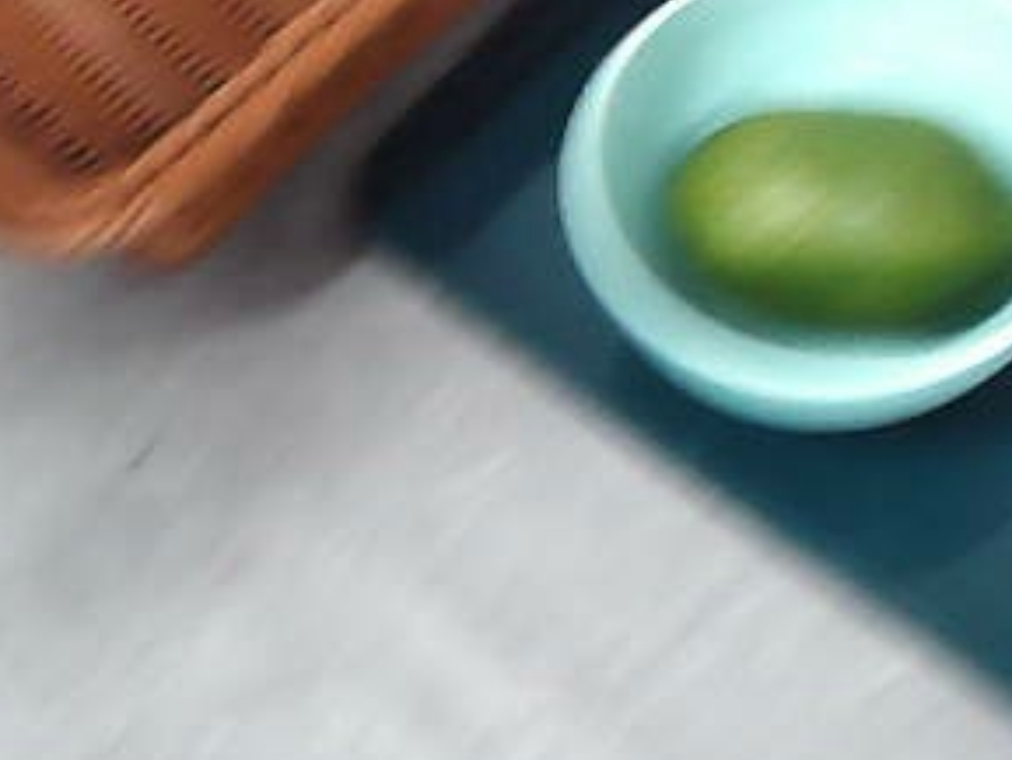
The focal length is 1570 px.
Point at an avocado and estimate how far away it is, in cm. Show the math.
Pixel: (849, 218)
Opposite edges: (845, 329), (856, 112)
Span in pixels = √((856 − 845)² + (329 − 112)²) = 217 px
True span ≈ 4.9 cm
Distance from the camera = focal length × true span / span in pixels = 1570 × 4.9 / 217 = 35.5 cm
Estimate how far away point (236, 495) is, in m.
0.408
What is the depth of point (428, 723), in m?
0.374
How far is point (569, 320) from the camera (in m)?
0.410
